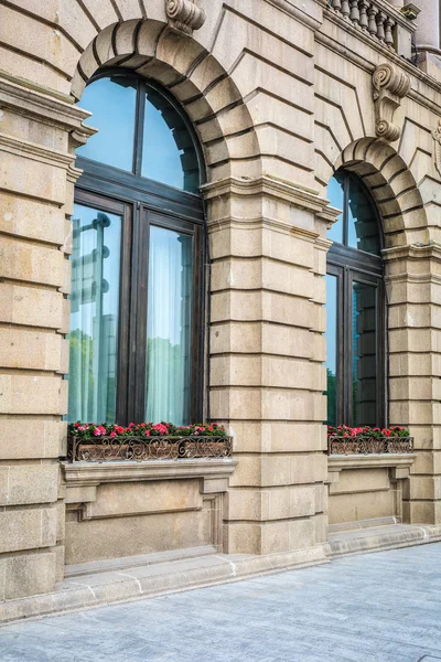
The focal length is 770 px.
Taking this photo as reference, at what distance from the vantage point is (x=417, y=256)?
16.5m

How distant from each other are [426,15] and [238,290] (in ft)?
31.8

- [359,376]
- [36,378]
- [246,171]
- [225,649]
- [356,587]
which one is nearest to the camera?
[225,649]

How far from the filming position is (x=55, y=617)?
8469mm

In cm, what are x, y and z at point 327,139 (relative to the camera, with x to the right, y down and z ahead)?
(194, -345, 1397)

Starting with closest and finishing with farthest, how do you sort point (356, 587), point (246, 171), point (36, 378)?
point (36, 378)
point (356, 587)
point (246, 171)

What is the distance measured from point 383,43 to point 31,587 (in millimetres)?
12286

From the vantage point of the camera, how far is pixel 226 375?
11852mm

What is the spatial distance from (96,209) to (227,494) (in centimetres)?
463

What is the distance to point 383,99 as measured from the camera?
15.2 metres

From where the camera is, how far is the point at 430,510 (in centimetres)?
1578

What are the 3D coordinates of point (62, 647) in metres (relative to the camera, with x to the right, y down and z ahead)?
(-1.50, 3.00, 7.35)

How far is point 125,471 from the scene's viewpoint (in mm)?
10023

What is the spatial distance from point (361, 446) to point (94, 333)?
6069 mm

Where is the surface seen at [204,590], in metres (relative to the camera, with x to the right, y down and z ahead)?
(-0.21, 3.37, 10.05)

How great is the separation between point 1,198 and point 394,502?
10532 millimetres

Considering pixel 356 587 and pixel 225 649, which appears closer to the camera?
pixel 225 649

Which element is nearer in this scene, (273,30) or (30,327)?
(30,327)

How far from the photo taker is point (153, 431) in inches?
424

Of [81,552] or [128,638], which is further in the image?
[81,552]

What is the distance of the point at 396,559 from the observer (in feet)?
42.6

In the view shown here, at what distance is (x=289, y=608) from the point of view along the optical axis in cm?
908

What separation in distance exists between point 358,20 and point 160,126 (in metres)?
5.58
